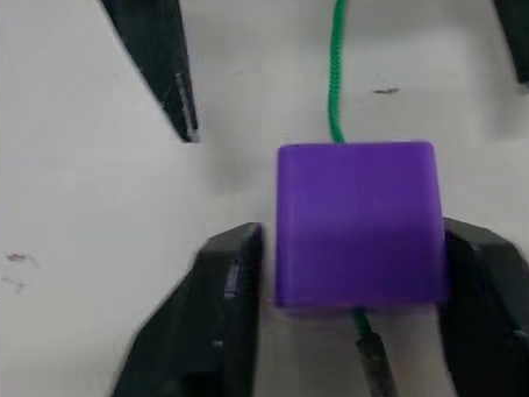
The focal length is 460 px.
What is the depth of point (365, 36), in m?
0.116
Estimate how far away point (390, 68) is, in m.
0.113
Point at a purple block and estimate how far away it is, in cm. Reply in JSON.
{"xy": [359, 243], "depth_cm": 7.6}
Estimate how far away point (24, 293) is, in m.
0.103
